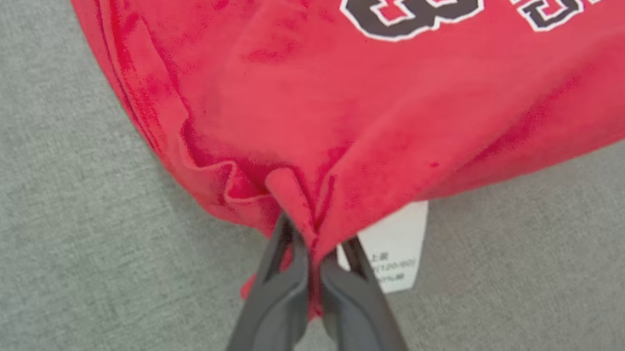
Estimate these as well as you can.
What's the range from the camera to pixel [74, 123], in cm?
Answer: Approx. 16.8 cm
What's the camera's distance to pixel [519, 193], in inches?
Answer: Approx. 8.4 in
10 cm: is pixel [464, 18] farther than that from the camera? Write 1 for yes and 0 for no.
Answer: 1
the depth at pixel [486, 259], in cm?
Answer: Approx. 19.6 cm
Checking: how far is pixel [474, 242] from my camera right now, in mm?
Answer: Approx. 197 mm
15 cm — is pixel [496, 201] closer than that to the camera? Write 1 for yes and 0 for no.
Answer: 0
